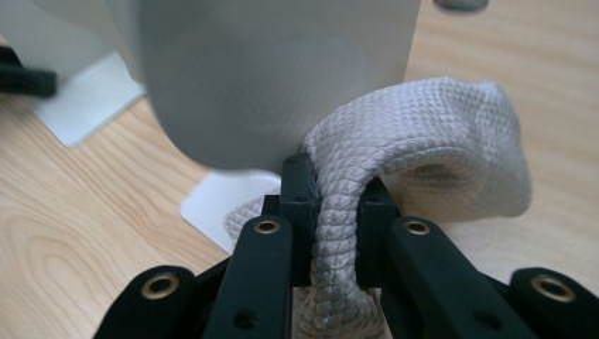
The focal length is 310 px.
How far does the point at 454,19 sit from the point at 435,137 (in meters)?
0.254

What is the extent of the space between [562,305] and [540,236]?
0.467ft

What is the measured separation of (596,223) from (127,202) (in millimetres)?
283

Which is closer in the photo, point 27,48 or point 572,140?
point 572,140

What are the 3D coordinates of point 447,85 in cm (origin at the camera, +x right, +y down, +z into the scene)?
(4.5, -2.5, 9.2)

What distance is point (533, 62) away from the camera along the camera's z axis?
236mm

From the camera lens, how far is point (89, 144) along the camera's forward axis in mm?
247

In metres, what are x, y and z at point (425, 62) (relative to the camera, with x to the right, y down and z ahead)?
(0.104, -0.087, 0.250)

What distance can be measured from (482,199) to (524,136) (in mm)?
124

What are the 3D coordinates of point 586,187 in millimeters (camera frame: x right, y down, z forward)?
(167, 10, 177)

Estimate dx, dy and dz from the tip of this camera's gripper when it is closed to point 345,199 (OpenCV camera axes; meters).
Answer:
(0.004, 0.002, -0.030)

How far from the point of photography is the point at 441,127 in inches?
3.38

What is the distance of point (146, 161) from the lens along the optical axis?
230mm

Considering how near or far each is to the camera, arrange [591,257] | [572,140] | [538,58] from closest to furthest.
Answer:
[591,257]
[572,140]
[538,58]

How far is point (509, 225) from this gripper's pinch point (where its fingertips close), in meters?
0.126

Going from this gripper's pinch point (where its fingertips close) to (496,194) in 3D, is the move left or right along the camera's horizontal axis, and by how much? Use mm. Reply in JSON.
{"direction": "right", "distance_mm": 63}

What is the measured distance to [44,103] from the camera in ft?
0.932

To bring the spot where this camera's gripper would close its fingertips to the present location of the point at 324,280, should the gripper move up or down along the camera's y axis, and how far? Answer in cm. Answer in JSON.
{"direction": "down", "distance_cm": 2.3}

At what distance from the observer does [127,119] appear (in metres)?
0.258

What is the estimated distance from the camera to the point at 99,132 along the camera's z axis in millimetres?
254

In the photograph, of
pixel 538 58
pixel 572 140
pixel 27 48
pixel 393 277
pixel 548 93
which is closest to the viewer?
pixel 393 277

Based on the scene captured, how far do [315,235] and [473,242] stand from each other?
0.127 meters

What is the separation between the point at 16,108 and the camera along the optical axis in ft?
0.938

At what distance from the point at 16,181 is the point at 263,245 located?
0.886 ft

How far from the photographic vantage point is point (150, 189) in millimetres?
215

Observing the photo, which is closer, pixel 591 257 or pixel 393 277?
pixel 393 277

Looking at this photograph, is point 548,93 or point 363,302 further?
point 548,93
